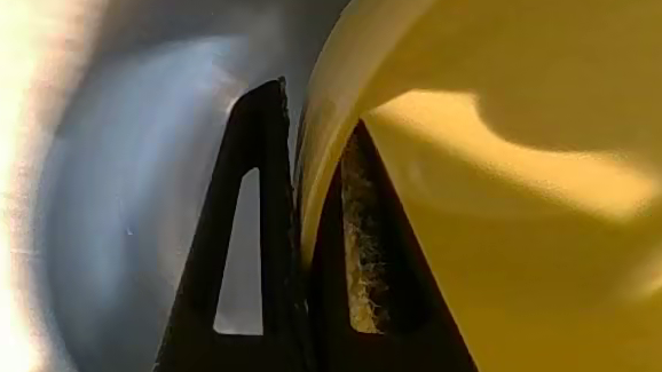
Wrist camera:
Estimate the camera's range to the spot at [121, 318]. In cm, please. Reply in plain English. The spot at [121, 318] sits 19.0 centimetres from the camera.
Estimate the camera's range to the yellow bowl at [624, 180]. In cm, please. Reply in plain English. The yellow bowl at [624, 180] sits 16.6 centimetres from the camera.
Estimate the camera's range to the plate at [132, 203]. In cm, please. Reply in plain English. The plate at [132, 203] sits 17.6 centimetres from the camera.
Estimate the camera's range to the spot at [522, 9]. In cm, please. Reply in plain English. The spot at [522, 9] sits 13.9 centimetres from the camera.
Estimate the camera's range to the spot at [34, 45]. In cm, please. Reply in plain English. The spot at [34, 45] sits 14.9 centimetres from the camera.
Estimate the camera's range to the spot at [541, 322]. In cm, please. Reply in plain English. The spot at [541, 322] sits 17.0 centimetres from the camera.
